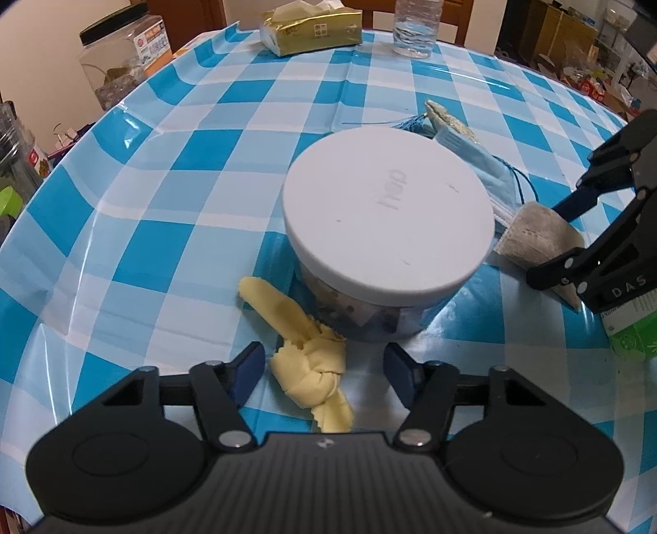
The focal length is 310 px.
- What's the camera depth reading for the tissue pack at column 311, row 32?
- 33 centimetres.
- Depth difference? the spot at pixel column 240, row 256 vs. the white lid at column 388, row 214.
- 7 centimetres.
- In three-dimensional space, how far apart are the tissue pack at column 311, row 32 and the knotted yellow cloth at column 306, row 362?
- 42 centimetres.
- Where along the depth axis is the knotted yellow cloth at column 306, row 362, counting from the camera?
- 14 centimetres.
